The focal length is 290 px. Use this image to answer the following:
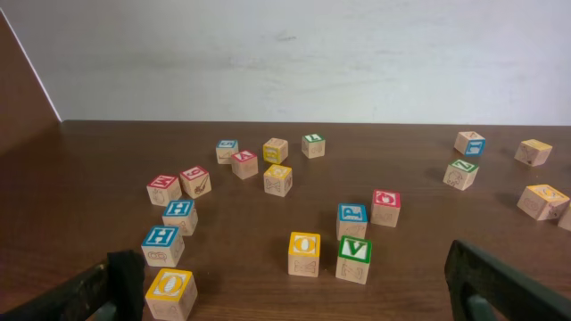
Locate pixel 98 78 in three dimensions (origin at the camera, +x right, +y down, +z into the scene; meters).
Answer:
(-0.397, -0.174, 0.608)

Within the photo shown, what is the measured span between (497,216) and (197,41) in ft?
1.85

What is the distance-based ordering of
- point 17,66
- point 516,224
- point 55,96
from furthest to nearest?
point 55,96 > point 17,66 > point 516,224

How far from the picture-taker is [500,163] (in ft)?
1.55

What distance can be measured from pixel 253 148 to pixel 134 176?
0.20 meters

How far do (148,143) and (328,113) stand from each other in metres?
0.37

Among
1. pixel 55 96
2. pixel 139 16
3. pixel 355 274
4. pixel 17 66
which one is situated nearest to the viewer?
pixel 355 274

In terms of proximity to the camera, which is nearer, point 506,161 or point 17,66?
point 506,161

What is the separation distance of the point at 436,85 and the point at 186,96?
20.12 inches

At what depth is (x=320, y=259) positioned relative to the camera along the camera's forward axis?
0.31 m

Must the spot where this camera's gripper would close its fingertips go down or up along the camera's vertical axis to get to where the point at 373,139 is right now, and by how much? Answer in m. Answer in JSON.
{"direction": "up", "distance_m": 0.075}

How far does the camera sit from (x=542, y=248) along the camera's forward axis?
0.32 metres

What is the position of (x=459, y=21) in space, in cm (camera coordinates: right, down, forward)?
(30.9, -24.7, 50.9)

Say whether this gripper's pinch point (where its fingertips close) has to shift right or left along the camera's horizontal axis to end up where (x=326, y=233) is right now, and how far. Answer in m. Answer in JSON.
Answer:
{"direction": "right", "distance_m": 0.050}

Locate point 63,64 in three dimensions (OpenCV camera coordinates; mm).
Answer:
(-463, -201, 598)

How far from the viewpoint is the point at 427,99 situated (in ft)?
1.92

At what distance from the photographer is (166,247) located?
0.28 m

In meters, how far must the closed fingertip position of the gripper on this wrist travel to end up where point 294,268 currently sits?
0.21

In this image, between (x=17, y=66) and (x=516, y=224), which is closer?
(x=516, y=224)

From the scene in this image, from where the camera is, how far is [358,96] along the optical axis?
591 mm

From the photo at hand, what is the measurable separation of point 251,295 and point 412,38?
50.9 cm

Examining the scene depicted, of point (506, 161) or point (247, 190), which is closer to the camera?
point (247, 190)

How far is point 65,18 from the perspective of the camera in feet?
1.81

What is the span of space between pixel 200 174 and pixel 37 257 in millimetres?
198

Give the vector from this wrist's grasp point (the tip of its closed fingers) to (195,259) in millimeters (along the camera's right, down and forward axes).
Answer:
(-96, 72, 216)

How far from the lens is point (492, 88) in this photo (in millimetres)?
565

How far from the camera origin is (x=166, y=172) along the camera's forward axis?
46.3cm
